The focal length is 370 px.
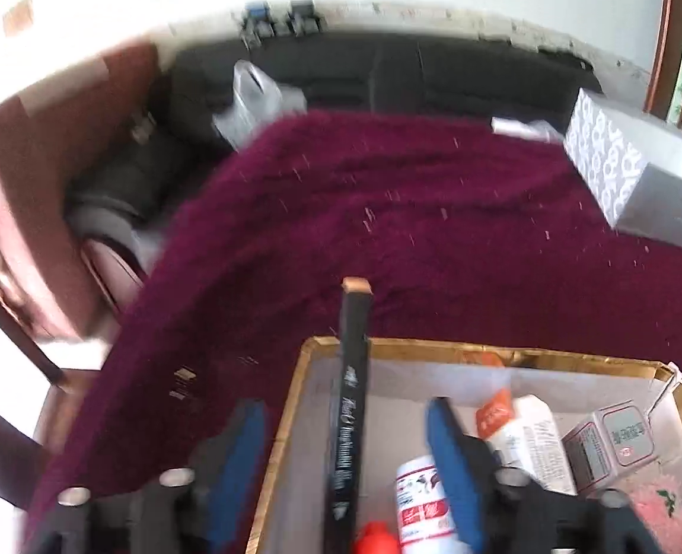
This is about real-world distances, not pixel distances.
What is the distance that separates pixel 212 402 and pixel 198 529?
120 millimetres

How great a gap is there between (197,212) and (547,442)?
29.7 centimetres

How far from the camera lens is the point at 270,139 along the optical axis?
41.9 cm

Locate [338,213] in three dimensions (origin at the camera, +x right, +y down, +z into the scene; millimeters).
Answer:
(-2, -53, 299)

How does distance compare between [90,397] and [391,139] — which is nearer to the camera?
[90,397]

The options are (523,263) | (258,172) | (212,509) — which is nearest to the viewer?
(212,509)

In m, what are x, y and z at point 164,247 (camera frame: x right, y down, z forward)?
(-0.139, -0.026, 0.264)

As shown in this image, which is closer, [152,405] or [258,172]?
[152,405]

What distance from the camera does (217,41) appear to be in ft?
3.801

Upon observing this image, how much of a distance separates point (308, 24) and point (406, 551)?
4.921 ft

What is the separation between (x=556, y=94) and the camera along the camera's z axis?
112.3 cm

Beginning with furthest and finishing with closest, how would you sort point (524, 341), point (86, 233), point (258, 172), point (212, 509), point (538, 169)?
point (86, 233), point (538, 169), point (258, 172), point (524, 341), point (212, 509)

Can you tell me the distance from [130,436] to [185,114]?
4.436 feet

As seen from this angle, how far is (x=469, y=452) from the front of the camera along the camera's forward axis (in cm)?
8.0

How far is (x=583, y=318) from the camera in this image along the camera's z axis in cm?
21.6

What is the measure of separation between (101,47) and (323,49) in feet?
3.775

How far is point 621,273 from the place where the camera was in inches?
10.09

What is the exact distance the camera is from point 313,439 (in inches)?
6.12

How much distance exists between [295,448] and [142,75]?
4.957 ft

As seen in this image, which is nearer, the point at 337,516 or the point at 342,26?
the point at 337,516

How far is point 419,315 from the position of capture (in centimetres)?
22.0

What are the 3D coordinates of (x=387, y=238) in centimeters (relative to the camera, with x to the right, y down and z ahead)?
(3.5, -3.0, 27.6)

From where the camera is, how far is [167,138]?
3.733 ft
